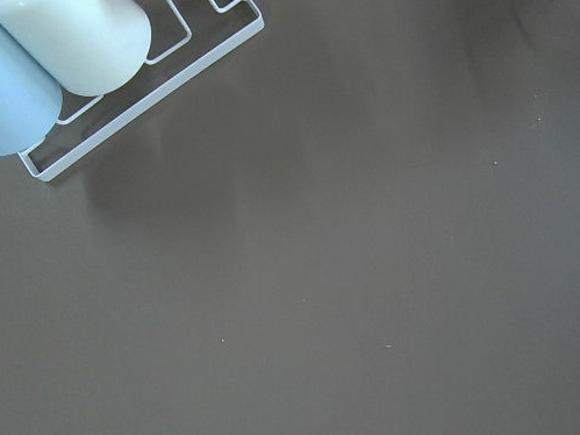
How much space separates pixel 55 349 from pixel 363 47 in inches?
13.53

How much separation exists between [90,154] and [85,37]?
0.14 m

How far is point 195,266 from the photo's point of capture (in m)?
0.42

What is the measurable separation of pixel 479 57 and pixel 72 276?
36.8 centimetres

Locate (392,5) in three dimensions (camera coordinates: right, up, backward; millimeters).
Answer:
(85, 176, -450)

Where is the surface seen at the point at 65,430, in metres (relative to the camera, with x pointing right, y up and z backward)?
(-0.170, -0.162, -0.412)

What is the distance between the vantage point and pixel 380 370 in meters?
0.39

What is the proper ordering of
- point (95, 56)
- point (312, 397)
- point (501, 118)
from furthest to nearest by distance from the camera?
point (501, 118) → point (312, 397) → point (95, 56)

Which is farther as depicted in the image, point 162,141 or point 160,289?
point 162,141

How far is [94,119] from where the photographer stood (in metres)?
0.46

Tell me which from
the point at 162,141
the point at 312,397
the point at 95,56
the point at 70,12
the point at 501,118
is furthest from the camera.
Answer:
the point at 162,141

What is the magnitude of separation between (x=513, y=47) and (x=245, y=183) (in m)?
0.24

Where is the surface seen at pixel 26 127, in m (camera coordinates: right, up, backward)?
(-0.170, 0.058, -0.362)

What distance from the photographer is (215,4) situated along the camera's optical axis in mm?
463

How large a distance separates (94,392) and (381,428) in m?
0.22

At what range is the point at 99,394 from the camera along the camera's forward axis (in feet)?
1.36

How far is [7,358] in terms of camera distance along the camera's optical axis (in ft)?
1.42

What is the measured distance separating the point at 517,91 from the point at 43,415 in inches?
17.49

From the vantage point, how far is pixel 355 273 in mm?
405

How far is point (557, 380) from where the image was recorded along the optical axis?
0.37 m

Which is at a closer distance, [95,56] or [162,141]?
[95,56]

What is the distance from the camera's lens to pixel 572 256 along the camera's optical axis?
0.38 metres

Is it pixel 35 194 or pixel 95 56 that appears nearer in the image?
pixel 95 56
